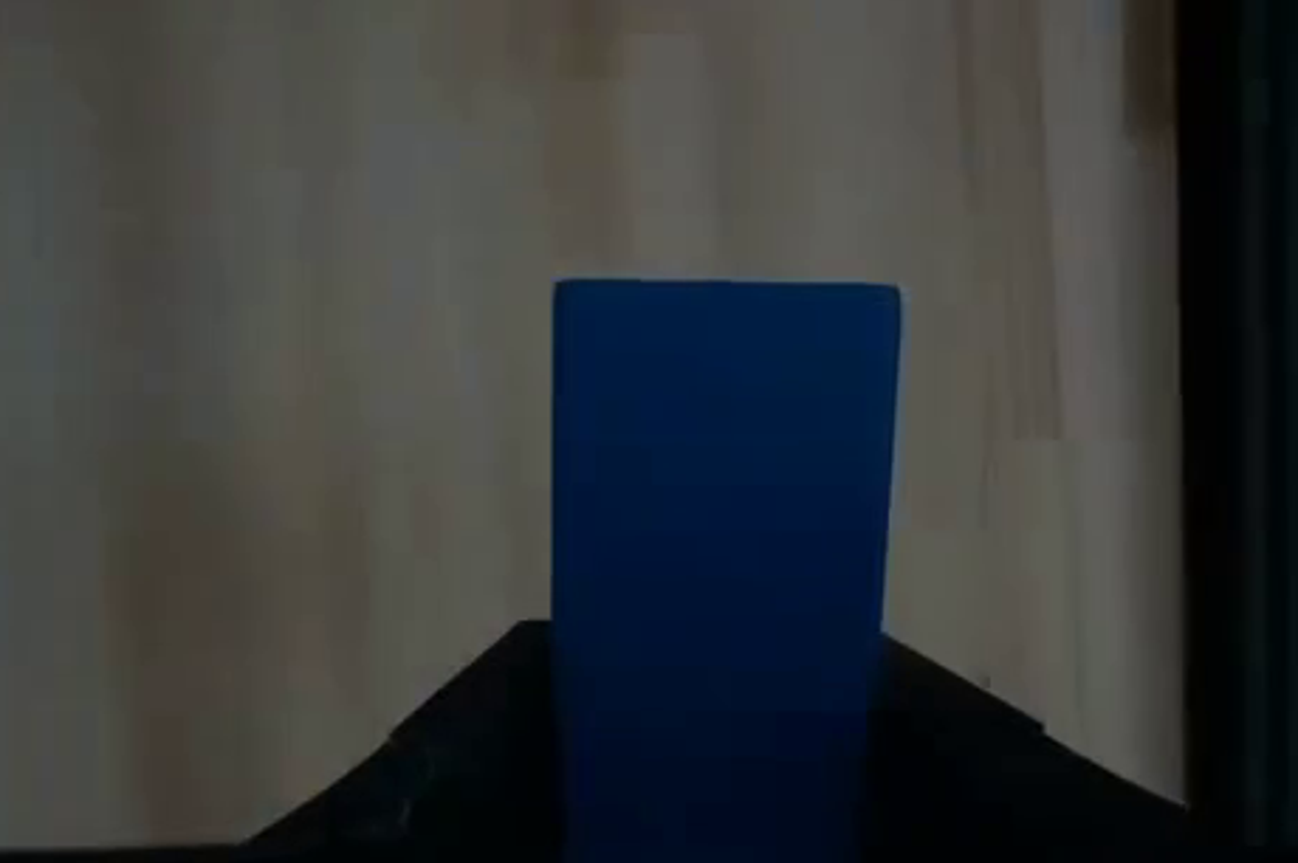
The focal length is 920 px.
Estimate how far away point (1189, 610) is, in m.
0.239
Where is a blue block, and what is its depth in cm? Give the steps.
Position in the image: (723, 379)
Endpoints: (554, 610), (878, 610)
Size in pixels = 878 - 554 = 324 px
Physical size ≈ 2.9 cm
Distance = focal length * physical size / size in pixels = 920 * 2.9 / 324 = 8.2 cm
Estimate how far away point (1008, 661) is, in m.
0.229
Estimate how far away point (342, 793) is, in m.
0.067
